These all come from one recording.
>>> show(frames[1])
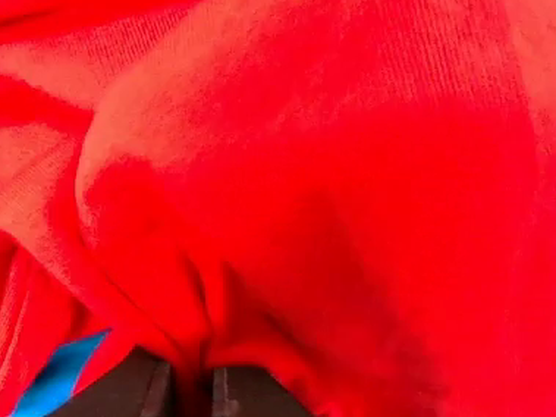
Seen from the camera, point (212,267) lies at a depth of 4 inches.
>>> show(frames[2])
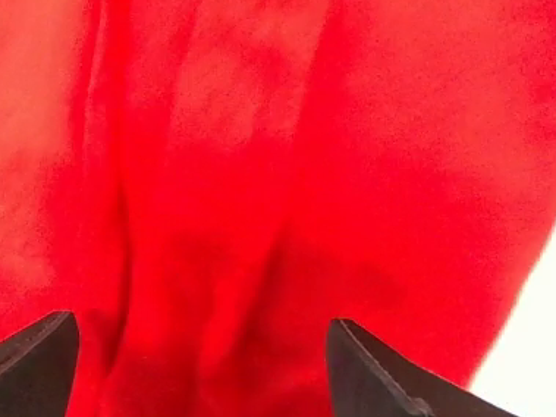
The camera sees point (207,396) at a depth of 7 inches.
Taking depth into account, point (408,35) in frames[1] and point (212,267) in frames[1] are 2 inches apart.
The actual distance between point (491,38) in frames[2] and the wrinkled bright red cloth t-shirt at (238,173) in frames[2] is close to 3 inches.
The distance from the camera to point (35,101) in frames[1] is 5 inches.
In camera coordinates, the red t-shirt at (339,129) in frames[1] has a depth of 4 inches.
